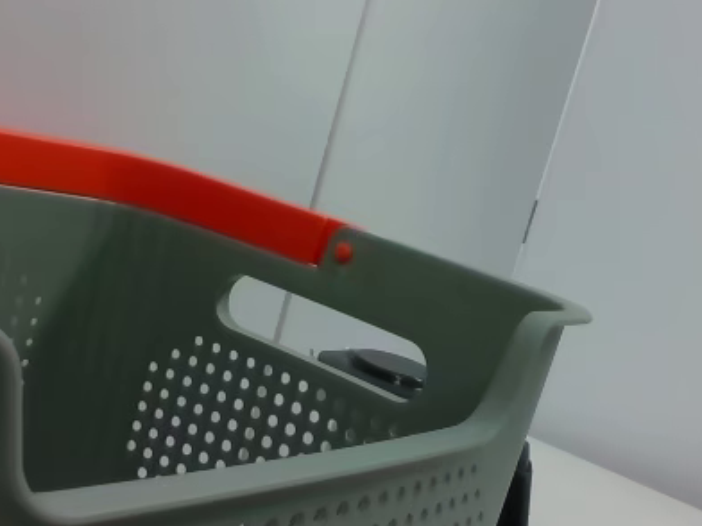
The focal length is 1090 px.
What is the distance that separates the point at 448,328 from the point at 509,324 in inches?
1.09

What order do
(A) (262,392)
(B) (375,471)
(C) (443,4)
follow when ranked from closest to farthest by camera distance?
(B) (375,471), (A) (262,392), (C) (443,4)

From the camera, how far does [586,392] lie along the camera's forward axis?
101.5 cm

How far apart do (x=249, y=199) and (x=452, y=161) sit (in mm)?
374

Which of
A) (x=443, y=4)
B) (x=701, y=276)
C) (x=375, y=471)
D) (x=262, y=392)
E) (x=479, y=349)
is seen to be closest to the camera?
(x=375, y=471)

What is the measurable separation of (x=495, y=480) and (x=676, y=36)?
0.693 m

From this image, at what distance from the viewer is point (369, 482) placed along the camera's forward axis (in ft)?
0.946

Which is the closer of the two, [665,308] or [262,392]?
[262,392]

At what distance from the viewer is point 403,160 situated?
2.572ft

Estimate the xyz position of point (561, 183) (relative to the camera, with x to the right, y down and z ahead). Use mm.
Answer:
(194, -74, 1024)

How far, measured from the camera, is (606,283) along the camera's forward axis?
100.6 cm

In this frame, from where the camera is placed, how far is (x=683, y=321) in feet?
3.199

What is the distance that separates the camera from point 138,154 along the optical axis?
517 millimetres

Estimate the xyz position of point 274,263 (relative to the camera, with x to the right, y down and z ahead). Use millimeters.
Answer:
(-34, 0, 489)

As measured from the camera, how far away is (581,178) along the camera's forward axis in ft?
3.328

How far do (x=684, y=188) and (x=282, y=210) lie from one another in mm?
578

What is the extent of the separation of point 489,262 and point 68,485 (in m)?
0.527

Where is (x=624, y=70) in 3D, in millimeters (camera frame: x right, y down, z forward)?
(242, -171, 991)

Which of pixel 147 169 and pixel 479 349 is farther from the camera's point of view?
pixel 147 169

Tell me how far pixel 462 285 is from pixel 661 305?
0.593 meters

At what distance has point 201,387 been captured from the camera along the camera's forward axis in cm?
50.5

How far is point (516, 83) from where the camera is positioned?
0.897 metres

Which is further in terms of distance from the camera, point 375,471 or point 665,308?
point 665,308
